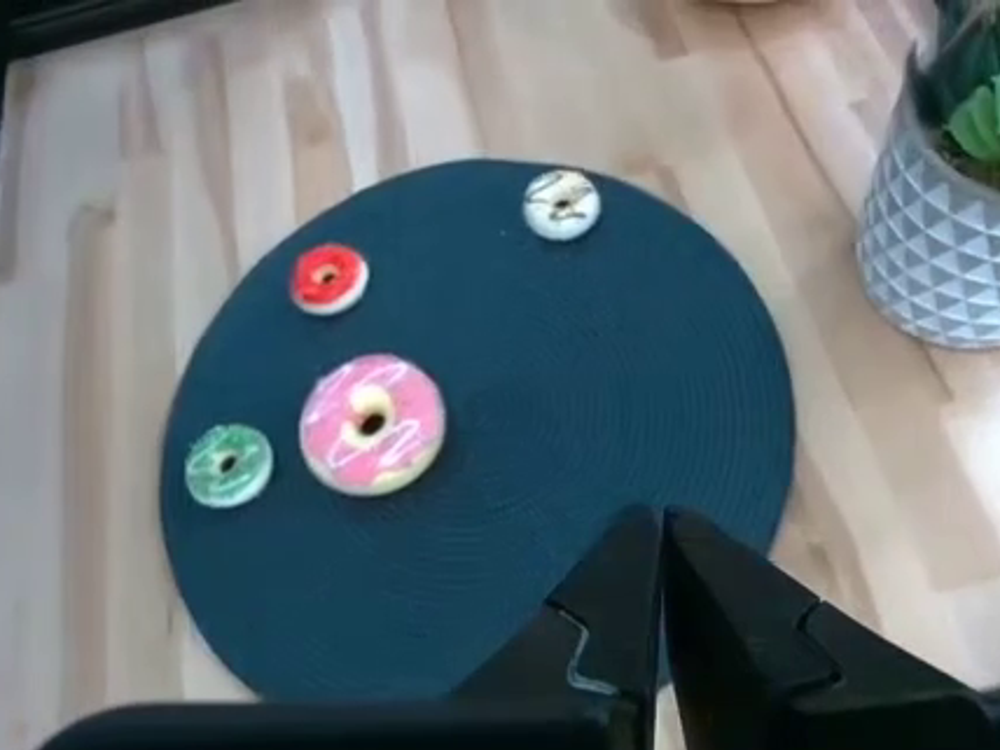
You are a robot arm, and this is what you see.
**Question:** If you nudge a selection box from the pink donut at column 372, row 412 to the small cream donut at column 564, row 202 on this image using arrow keys, do you press right or left?
**Answer:** Right

**Question:** Would pulling the pink donut at column 372, row 412 toward the small cream donut at column 564, row 202 mean dragging it to the right in the image?
**Answer:** Yes

